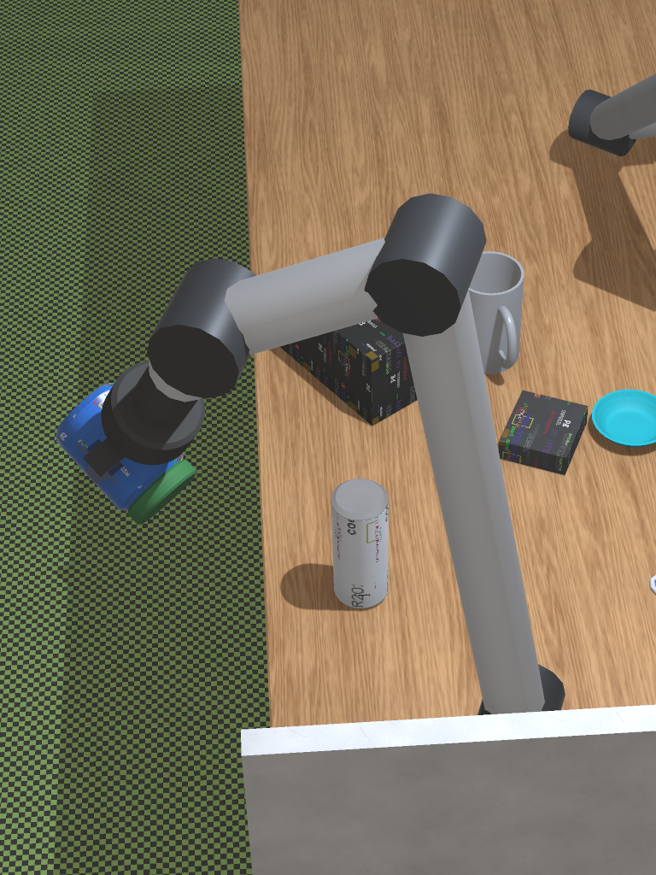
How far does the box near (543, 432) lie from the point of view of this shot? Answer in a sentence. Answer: The distance from the camera to the box near (543, 432) is 199 cm.
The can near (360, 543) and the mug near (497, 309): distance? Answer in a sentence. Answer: The mug near (497, 309) lies at a distance from the can near (360, 543) of about 36 cm.
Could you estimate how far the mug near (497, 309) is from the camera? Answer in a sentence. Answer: In this image, the depth of the mug near (497, 309) is roughly 203 cm.
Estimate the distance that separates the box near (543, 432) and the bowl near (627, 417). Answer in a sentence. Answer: The box near (543, 432) and the bowl near (627, 417) are 11 cm apart.
